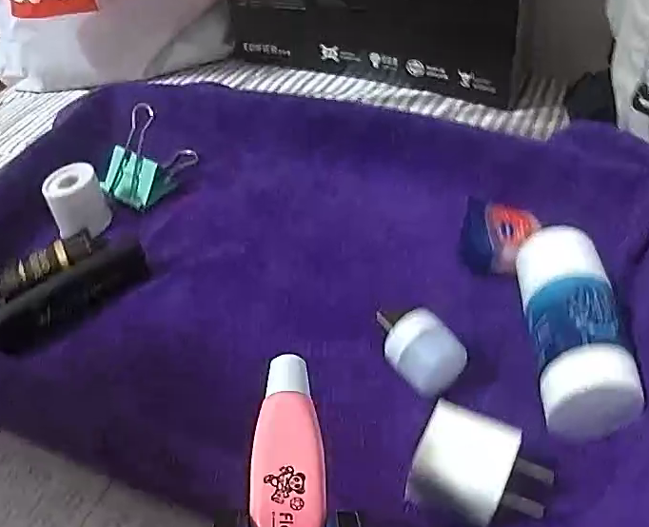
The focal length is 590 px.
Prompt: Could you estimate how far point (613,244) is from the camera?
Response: Point (613,244) sits about 24.5 centimeters away.

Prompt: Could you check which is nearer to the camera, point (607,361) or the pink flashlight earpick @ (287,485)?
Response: The nearer one is the pink flashlight earpick @ (287,485).

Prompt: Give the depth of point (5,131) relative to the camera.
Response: It's roughly 41.1 centimeters from the lens.

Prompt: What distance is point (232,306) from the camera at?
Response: It's about 24.4 centimeters away.

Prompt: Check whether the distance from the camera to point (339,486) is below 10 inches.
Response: Yes.

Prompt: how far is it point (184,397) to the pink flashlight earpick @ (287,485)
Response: Looks like 10.7 centimeters.

